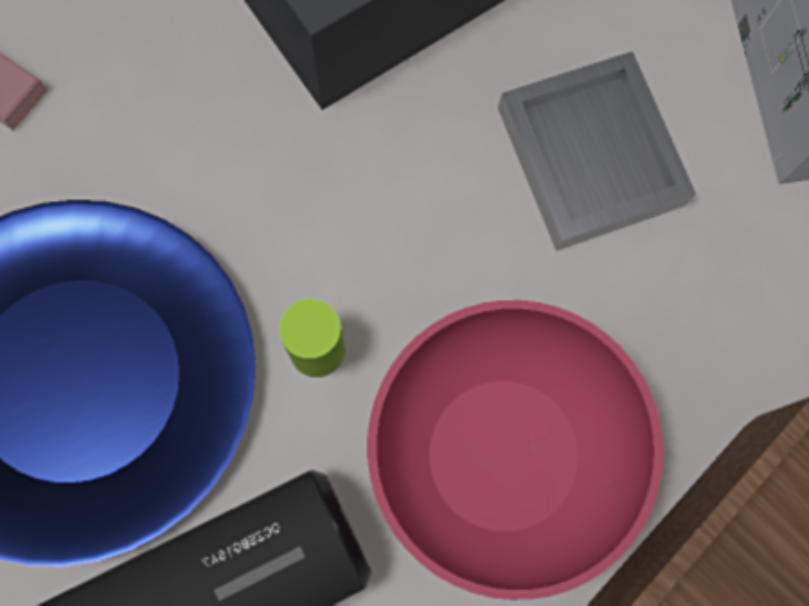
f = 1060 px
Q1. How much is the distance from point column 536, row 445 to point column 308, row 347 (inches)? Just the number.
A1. 4.4

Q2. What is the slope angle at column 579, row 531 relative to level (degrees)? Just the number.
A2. 52

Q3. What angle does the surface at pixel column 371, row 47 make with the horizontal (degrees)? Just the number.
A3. 90

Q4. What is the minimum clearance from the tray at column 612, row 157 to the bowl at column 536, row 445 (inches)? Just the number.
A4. 1.8

